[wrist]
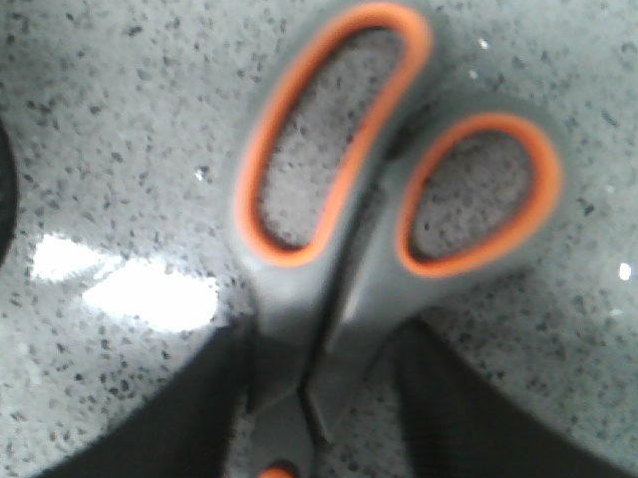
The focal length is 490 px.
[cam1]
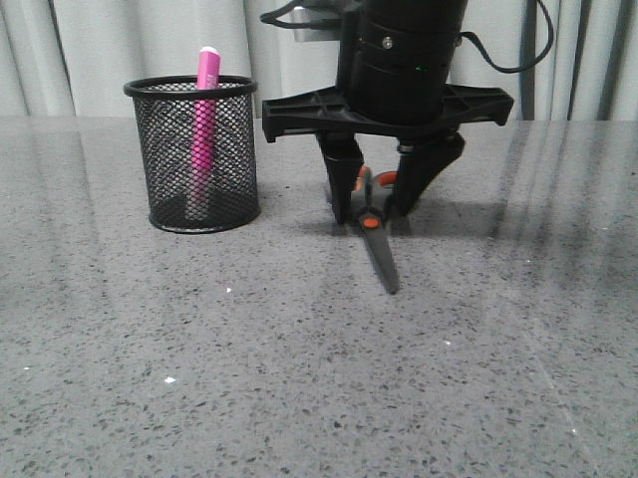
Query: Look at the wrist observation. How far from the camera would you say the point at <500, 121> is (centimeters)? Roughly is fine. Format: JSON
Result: {"estimate_cm": 11}
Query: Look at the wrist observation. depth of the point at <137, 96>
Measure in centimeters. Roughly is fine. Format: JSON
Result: {"estimate_cm": 12}
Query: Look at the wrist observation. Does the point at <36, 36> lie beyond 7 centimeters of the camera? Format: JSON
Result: {"estimate": true}
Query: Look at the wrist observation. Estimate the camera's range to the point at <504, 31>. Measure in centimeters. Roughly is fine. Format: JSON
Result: {"estimate_cm": 12}
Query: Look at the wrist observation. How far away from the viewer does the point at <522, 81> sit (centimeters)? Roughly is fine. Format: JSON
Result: {"estimate_cm": 12}
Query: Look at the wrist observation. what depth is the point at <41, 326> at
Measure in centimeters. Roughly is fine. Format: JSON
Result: {"estimate_cm": 12}
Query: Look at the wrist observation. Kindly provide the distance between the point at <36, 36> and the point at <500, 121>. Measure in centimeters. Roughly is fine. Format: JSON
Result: {"estimate_cm": 11}
